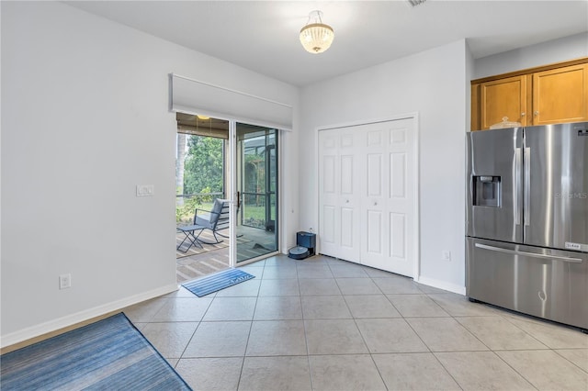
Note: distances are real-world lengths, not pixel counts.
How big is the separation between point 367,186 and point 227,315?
252cm

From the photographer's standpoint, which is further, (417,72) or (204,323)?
(417,72)

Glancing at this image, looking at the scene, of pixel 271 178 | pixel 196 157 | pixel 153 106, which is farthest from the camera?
pixel 271 178

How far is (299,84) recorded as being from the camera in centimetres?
458

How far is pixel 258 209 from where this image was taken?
4.35 m

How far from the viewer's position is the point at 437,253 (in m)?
3.28

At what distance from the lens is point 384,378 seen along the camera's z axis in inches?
70.6

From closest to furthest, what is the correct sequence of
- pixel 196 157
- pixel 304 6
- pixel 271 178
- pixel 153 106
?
1. pixel 304 6
2. pixel 153 106
3. pixel 196 157
4. pixel 271 178

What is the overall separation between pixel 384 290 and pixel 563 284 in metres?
1.58

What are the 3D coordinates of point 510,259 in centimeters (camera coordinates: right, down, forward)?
(211, 62, 264)

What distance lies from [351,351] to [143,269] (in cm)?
228

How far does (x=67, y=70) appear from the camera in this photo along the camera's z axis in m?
2.41

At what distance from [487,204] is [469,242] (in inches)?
17.4

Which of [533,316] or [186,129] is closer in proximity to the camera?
[533,316]

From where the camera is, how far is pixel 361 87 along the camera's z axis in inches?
154

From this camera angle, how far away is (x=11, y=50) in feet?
7.02

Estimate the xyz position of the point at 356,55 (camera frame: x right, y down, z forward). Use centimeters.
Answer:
(79, -178, 343)

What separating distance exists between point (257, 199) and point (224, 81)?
1.78 m

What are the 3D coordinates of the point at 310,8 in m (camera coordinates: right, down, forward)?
(0.15, -1.68, 2.43)

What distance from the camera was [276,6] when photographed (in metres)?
2.42

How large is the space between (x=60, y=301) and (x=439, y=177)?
408 centimetres

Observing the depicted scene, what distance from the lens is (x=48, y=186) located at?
2330 mm

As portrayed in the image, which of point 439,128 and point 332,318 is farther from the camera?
point 439,128
